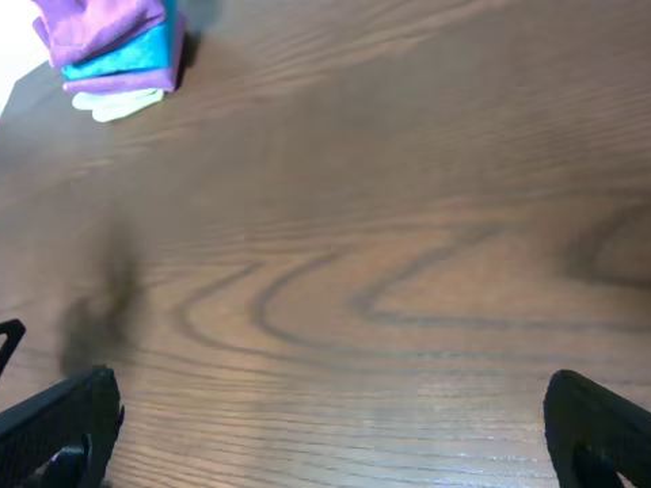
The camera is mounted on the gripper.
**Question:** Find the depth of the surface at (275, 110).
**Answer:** 437 millimetres.

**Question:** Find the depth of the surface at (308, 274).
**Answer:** 345 millimetres.

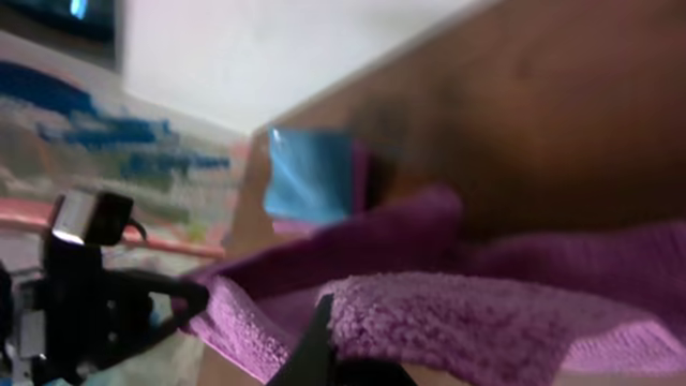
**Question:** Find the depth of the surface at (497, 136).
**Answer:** 320 millimetres.

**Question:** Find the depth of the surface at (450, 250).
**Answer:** 319 millimetres.

